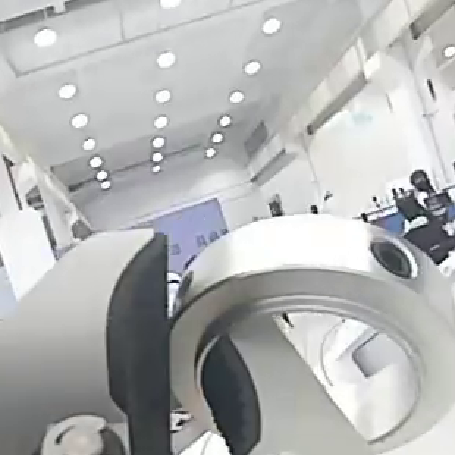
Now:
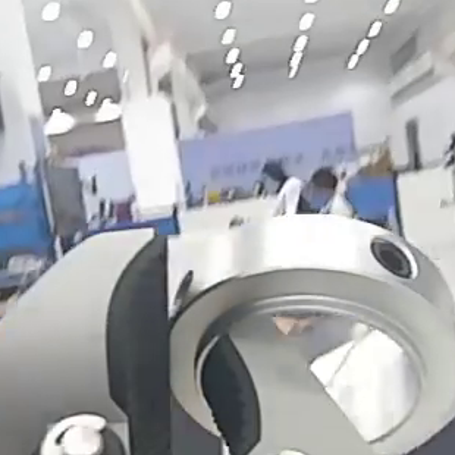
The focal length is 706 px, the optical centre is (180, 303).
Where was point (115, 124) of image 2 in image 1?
out of view
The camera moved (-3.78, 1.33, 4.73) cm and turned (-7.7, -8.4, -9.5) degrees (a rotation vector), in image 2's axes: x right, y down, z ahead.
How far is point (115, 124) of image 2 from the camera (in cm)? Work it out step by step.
Same point in image 1: out of view, so can't triangulate
Depth by eye ≈ 762.2 cm
